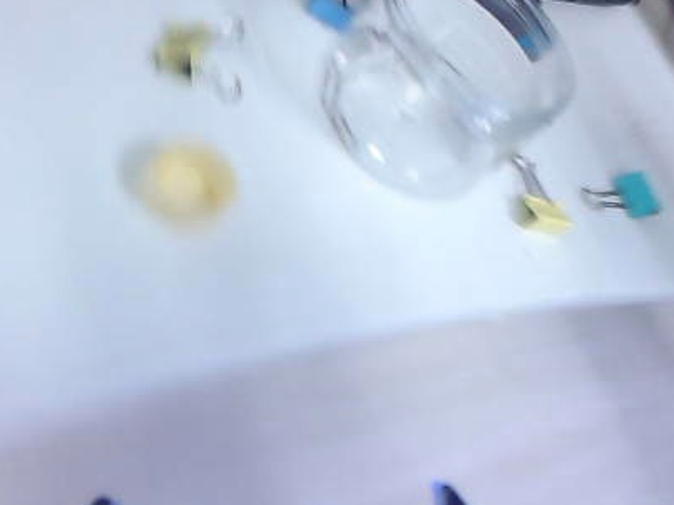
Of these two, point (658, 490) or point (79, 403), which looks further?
point (658, 490)

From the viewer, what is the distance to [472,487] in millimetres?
362

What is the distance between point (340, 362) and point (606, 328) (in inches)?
7.74

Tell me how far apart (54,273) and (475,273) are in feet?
0.603

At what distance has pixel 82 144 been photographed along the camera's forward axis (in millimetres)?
274

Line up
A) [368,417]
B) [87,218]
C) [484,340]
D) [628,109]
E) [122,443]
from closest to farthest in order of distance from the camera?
[87,218] < [122,443] < [368,417] < [484,340] < [628,109]

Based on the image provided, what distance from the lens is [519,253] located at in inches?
14.51

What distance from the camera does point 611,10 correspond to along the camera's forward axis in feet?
1.841

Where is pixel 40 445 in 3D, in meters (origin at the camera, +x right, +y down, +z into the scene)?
(-0.104, 0.068, 0.276)

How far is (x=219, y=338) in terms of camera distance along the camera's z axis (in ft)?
0.869

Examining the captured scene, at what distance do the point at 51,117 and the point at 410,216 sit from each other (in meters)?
0.156

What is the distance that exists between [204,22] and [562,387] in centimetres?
27.1

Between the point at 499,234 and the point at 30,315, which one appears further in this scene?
the point at 499,234

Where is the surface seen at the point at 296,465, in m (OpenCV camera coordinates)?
(-0.017, 0.088, 0.322)

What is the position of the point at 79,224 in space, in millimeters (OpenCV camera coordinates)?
(-87, -9, 258)

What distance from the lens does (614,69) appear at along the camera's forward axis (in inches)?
20.28

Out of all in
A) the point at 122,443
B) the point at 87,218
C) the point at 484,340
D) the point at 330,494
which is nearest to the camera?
the point at 87,218

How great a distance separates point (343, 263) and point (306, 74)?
0.100m

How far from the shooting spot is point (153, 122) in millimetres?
295

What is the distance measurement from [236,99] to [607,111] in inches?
10.61

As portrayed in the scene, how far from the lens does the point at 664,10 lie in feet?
2.289

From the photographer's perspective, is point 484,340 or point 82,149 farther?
point 484,340

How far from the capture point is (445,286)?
1.093 feet
